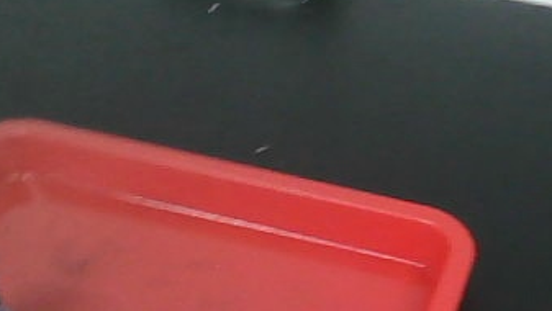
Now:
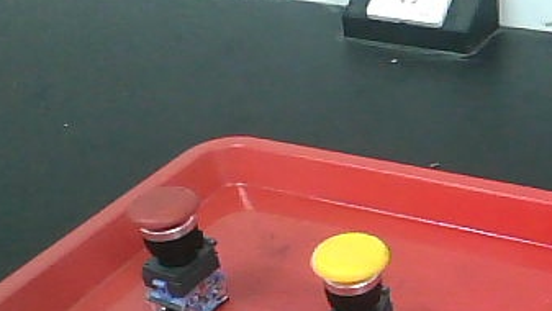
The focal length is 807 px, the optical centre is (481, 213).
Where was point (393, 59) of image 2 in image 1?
[212, 6]
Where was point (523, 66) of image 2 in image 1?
[361, 20]
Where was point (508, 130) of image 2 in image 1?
[345, 103]
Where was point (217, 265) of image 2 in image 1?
out of view
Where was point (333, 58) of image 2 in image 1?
[140, 1]
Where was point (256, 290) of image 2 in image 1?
out of view
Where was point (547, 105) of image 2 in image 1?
[388, 72]
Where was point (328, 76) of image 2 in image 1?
[134, 26]
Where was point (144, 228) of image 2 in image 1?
out of view
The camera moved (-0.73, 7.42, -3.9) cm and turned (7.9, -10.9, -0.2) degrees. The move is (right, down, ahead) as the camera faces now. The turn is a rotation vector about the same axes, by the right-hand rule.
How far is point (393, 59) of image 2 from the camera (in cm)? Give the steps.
In image 1: (212, 6)
Lens distortion: small
Without the rotation = (212, 6) rotated by (-7.9, 10.9, 0.2) degrees = (379, 127)
Parallax in y = 127 - 59 = 68 px
Pixels from centre = 127 - 213 = -86 px
Depth = (focal length × move down - pixels from centre × move ahead) / parallax = (807 × 7.42 - (-86) × (-3.9)) / 68 = (5987.94 - 335.4) / 68 = 5652.54 / 68 = 83.1 cm
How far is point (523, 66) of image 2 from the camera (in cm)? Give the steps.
In image 1: (361, 20)
Lens distortion: small
Without the rotation = (361, 20) rotated by (-7.9, 10.9, 0.2) degrees = (517, 136)
Parallax in y = 136 - 66 = 70 px
Pixels from centre = 136 - 213 = -77 px
Depth = (focal length × move down - pixels from centre × move ahead) / parallax = (807 × 7.42 - (-77) × (-3.9)) / 70 = (5987.94 - 300.3) / 70 = 5687.64 / 70 = 81.3 cm
